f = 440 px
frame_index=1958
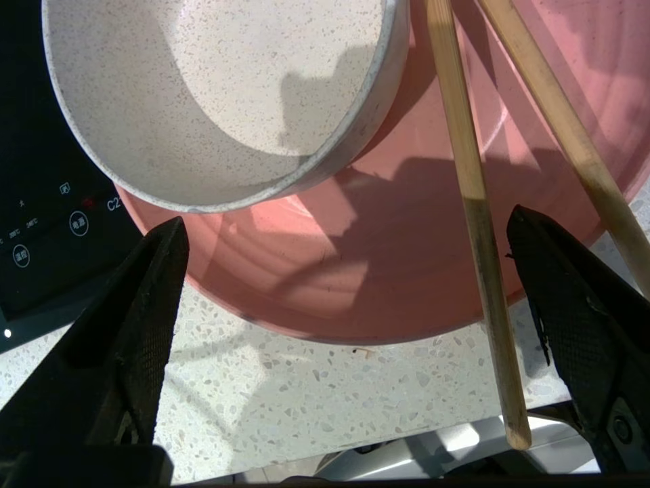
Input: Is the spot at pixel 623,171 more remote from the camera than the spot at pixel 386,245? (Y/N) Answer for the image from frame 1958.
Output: N
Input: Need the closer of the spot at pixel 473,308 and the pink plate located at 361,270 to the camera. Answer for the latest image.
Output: The spot at pixel 473,308
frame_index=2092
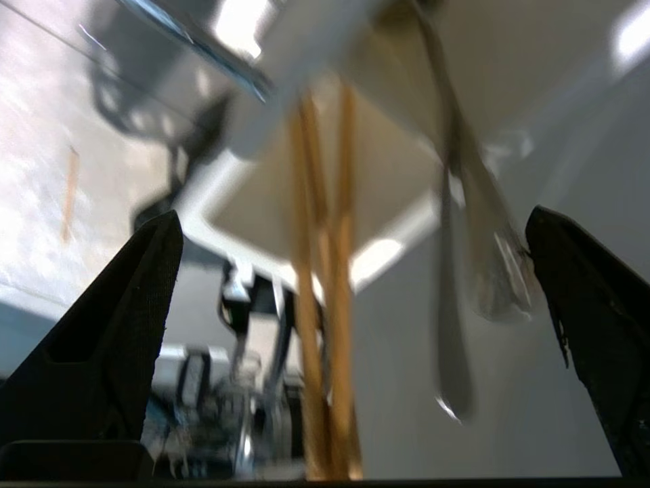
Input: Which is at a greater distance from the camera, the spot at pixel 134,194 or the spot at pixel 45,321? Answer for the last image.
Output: The spot at pixel 45,321
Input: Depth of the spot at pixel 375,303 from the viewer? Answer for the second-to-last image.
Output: 16.2 cm
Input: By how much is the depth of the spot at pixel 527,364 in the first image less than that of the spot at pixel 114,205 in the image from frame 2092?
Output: 72.5 cm
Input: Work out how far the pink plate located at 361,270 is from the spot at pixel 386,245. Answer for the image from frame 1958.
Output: 1.4 cm
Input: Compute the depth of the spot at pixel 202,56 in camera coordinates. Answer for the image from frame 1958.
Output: 18.6 cm
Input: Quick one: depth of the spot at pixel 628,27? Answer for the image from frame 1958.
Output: 12.5 cm
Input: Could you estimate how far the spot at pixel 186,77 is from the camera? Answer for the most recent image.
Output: 72.2 cm
